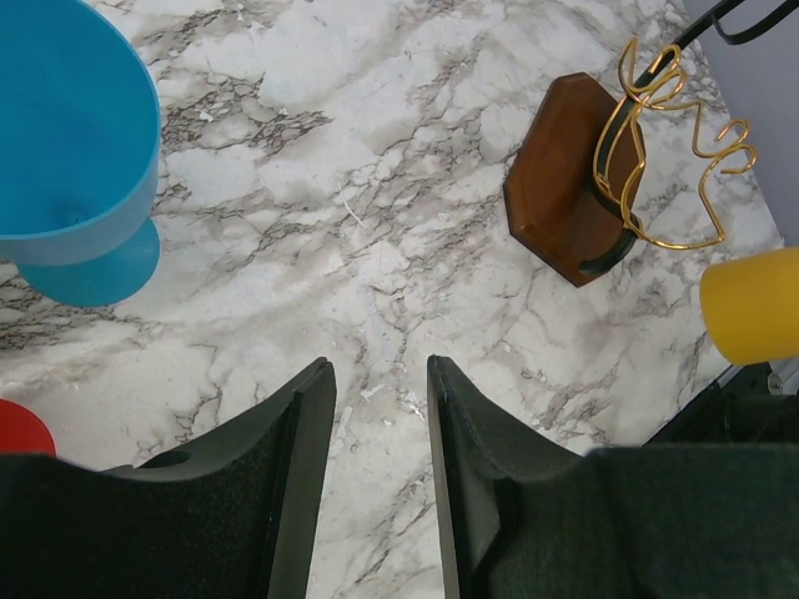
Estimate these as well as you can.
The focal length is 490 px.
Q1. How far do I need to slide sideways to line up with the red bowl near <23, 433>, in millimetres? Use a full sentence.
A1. Relative to the jaws, the side-to-side position of the red bowl near <23, 433> is 196 millimetres left.

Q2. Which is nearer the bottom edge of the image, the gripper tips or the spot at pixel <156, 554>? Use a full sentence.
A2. The spot at pixel <156, 554> is nearer the bottom of the image than the gripper tips.

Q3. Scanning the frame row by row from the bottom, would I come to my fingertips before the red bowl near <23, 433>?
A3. Nope.

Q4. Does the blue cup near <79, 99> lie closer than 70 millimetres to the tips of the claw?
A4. nope

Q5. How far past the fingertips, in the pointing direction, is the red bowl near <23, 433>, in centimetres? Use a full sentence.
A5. Only counting the approach direction, the red bowl near <23, 433> is forward of the fingertip plane by 3.4 centimetres.

